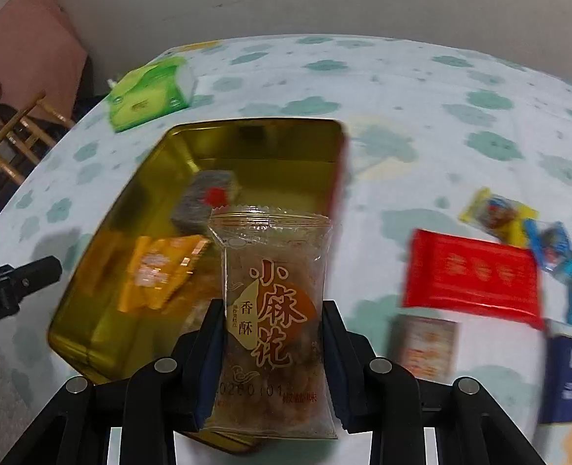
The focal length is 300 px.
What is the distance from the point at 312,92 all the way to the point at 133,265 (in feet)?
0.946

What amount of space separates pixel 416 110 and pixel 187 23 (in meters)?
1.452

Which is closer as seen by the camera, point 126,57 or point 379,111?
point 379,111

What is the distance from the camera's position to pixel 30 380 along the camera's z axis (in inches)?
7.46

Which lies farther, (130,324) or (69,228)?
(69,228)

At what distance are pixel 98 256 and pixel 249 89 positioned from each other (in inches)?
11.93

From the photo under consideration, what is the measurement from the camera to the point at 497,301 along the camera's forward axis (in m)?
0.156

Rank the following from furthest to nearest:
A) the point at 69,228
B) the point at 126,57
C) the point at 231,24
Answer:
the point at 126,57, the point at 231,24, the point at 69,228

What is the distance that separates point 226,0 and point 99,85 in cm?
153.5

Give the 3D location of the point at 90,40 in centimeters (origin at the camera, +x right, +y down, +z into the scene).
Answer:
(-139.7, -139.5, 151.5)

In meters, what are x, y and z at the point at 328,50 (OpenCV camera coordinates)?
(0.073, -0.295, 0.427)

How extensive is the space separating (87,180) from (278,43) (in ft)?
1.336

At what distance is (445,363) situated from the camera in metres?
0.137

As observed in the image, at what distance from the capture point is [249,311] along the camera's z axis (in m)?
0.114

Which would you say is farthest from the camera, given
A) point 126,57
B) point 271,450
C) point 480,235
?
point 126,57

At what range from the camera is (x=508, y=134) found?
0.253m

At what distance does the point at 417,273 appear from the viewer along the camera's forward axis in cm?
18.8

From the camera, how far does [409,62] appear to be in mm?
368

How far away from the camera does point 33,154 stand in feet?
2.789

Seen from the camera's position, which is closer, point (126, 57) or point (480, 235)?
point (480, 235)

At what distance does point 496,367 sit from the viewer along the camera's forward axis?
0.473 feet

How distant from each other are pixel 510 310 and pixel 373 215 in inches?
4.99

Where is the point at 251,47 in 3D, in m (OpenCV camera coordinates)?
(-0.062, -0.356, 0.501)
